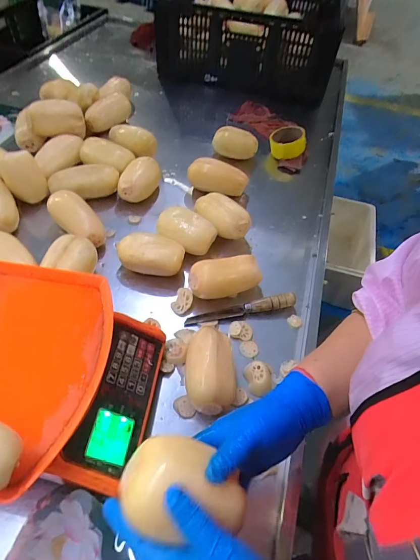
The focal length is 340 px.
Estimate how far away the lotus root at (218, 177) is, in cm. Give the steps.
Edges: (187, 171), (248, 181)
True span ≈ 15.0 cm
Span in the image = √((248 - 187)² + (181 - 171)²) = 62 px
Distance from the camera = focal length × true span / span in the image = 340 × 15.0 / 62 = 82.3 cm
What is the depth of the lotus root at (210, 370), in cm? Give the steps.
Edges: (205, 325), (213, 415)
True span ≈ 13.6 cm
Span in the image = √((213 - 205)² + (415 - 325)²) = 90 px
Distance from the camera = focal length × true span / span in the image = 340 × 13.6 / 90 = 51.4 cm
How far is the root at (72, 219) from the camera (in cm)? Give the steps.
Edges: (53, 193), (101, 247)
True span ≈ 14.7 cm
Span in the image = √((101 - 53)² + (247 - 193)²) = 72 px
Distance from the camera = focal length × true span / span in the image = 340 × 14.7 / 72 = 69.4 cm
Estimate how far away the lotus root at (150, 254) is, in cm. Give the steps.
Edges: (116, 249), (183, 259)
True span ≈ 13.3 cm
Span in the image = √((183 - 116)² + (259 - 249)²) = 68 px
Distance from the camera = focal length × true span / span in the image = 340 × 13.3 / 68 = 66.5 cm
